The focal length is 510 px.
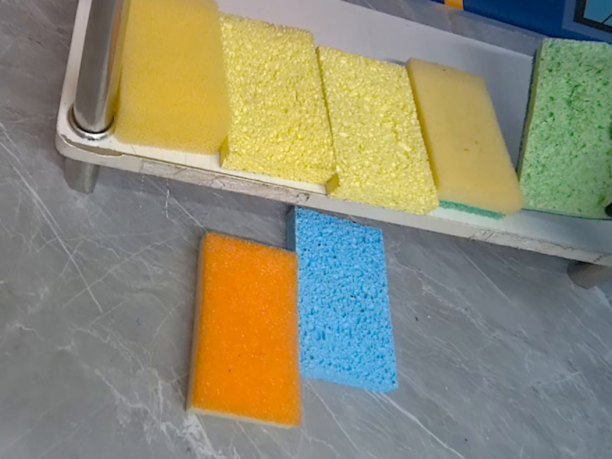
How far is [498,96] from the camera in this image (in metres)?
0.511

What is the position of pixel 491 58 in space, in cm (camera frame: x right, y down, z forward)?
(15.9, -14.7, 53.8)

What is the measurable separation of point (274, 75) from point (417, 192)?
4.83 inches

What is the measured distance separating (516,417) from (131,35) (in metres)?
0.383

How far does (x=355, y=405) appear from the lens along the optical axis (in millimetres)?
375

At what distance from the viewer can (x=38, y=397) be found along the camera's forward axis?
27.0 cm

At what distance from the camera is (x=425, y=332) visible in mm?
435

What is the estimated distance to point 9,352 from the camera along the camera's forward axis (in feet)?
0.891

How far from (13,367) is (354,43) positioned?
0.356 m

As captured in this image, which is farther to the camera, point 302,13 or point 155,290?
point 302,13

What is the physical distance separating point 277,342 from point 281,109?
146 mm

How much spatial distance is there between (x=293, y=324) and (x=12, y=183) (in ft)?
0.708

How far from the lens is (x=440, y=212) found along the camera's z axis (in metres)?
0.406

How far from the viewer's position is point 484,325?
0.469m

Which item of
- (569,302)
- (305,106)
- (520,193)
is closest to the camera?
(305,106)

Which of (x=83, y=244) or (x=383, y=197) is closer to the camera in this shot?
(x=83, y=244)

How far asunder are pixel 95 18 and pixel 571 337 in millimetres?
458

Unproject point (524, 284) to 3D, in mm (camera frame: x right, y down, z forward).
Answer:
(179, 45, 514)

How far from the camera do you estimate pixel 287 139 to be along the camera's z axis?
1.132 ft

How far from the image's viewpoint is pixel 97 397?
287 millimetres

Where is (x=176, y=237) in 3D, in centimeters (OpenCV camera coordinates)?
(-9.7, 0.5, 36.3)

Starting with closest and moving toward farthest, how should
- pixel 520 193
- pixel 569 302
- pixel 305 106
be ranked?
1. pixel 305 106
2. pixel 520 193
3. pixel 569 302

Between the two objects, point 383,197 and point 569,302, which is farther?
point 569,302
